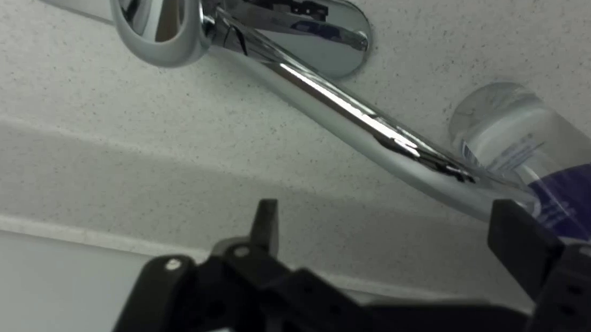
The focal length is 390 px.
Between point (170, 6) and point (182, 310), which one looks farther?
point (170, 6)

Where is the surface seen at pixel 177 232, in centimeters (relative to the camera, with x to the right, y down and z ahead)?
(-8.3, 4.7, 28.0)

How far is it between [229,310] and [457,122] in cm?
26.5

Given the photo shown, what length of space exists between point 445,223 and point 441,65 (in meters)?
0.165

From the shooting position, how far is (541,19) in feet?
0.931

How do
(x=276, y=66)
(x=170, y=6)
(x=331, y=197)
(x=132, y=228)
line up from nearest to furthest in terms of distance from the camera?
(x=170, y=6)
(x=276, y=66)
(x=132, y=228)
(x=331, y=197)

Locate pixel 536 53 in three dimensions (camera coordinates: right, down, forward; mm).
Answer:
(185, -87, 298)

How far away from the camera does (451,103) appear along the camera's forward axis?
319 millimetres

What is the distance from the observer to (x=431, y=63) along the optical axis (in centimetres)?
29.9

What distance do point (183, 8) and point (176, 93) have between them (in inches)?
5.80

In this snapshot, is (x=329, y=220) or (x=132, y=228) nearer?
(x=132, y=228)

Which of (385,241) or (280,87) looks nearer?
(280,87)

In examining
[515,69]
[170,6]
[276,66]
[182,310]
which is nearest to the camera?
[182,310]

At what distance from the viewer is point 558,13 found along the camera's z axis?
281mm

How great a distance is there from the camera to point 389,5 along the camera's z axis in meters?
0.275

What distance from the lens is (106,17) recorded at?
26.3 centimetres

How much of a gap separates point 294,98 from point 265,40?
0.118 ft

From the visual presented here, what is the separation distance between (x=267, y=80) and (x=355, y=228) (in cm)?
17.7

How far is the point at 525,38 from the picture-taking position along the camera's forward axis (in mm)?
291

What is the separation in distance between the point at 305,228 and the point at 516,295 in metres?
0.191

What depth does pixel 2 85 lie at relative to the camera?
0.300 m

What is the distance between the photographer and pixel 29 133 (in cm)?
31.5

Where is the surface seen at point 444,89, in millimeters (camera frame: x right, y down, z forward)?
(119, -62, 312)
